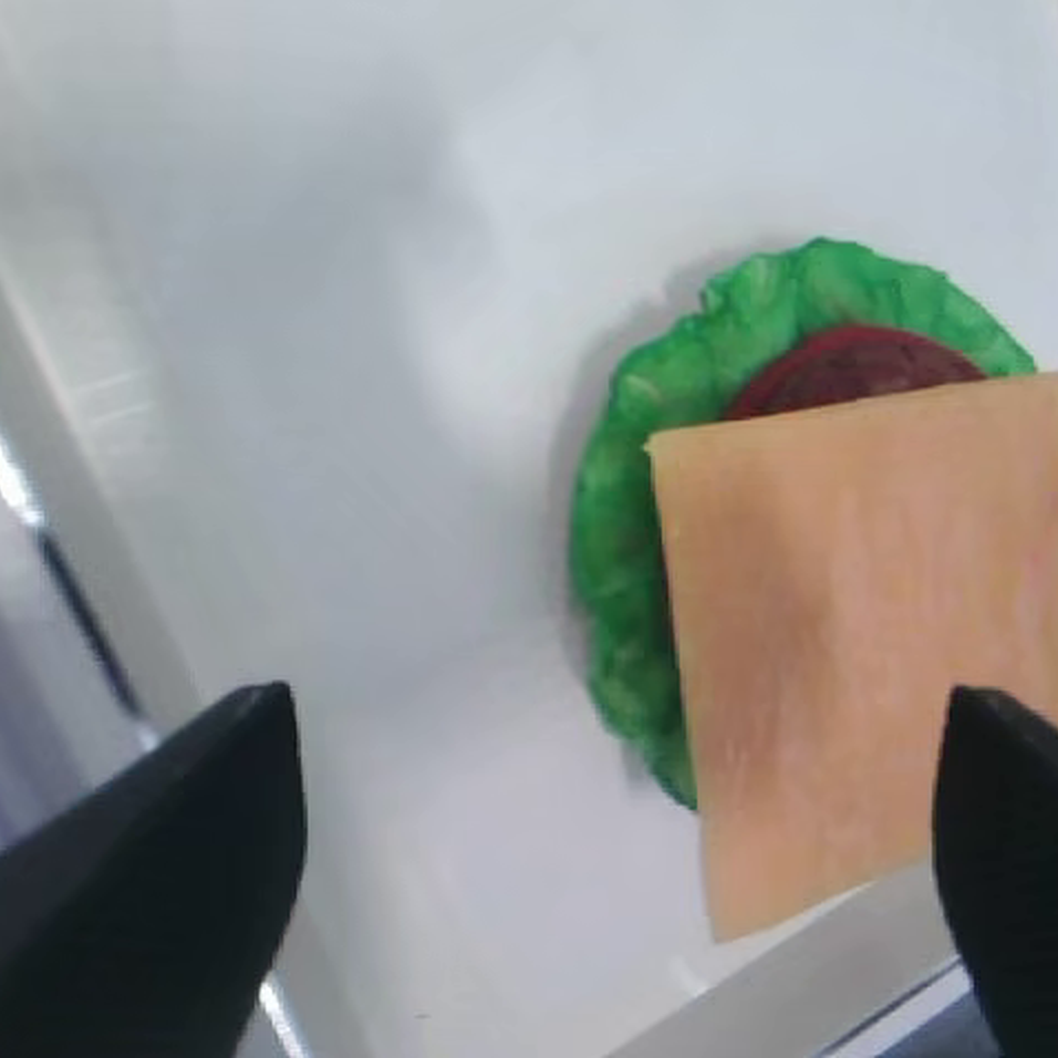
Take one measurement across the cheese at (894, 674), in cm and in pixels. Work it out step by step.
Real span ~ 8.4 cm
Opposite edges: (858, 401), (919, 862)
Span in the image = sqrt((919 - 858)**2 + (862 - 401)**2) = 465 px
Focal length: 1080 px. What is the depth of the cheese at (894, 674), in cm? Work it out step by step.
Distance = focal length * real span / span in the image = 1080 * 8.4 / 465 = 19.5 cm
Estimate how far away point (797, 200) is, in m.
0.22
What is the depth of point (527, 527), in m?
0.21
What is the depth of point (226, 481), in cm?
18.6
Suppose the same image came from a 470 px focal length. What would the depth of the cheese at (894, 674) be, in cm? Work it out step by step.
Distance = focal length * real span / span in the image = 470 * 8.4 / 465 = 8.5 cm
